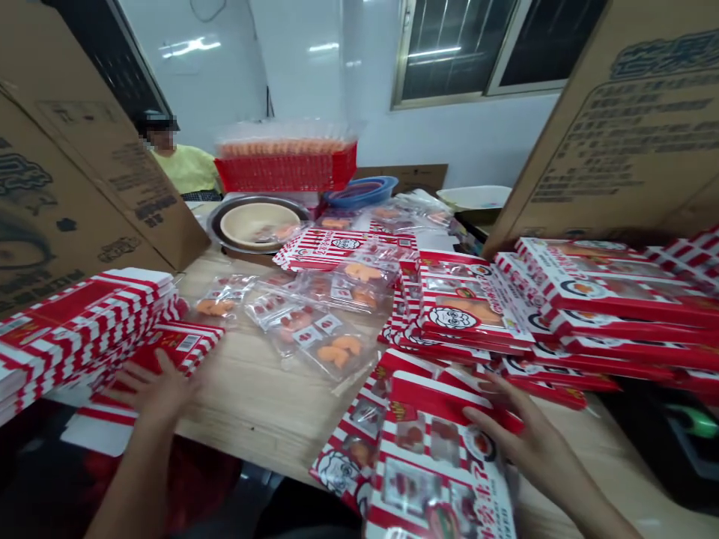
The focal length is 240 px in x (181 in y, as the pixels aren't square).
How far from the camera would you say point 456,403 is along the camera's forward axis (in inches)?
12.68

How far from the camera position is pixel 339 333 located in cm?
48.0

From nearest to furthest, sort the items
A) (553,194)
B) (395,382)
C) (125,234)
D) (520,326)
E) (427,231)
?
(395,382) → (520,326) → (553,194) → (125,234) → (427,231)

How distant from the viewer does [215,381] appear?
37.7 centimetres

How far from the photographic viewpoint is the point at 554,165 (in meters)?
0.392

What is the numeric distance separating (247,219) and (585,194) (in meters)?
0.756

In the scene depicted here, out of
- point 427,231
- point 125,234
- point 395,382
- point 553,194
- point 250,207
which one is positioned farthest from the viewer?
point 427,231

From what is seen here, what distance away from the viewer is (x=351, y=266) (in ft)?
1.917

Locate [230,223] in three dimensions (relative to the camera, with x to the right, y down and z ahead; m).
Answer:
(-0.421, -0.199, 0.700)

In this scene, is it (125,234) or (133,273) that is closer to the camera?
(133,273)

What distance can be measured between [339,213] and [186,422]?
0.836 metres

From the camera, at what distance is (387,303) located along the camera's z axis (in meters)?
0.533

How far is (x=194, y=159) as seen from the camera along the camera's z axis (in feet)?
4.492

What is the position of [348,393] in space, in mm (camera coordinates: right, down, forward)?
(-20, 257, 374)

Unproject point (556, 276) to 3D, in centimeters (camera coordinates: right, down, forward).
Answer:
(24.4, 1.2, 36.3)

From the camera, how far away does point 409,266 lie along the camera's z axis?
545 millimetres

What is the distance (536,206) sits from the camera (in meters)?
0.444

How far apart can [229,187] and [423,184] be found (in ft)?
5.541

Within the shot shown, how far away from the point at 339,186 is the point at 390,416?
0.774m

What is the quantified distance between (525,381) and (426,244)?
455 millimetres

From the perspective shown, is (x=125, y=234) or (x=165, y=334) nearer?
(x=165, y=334)

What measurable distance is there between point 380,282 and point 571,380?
33.9cm

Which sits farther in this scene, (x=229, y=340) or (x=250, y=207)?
(x=250, y=207)
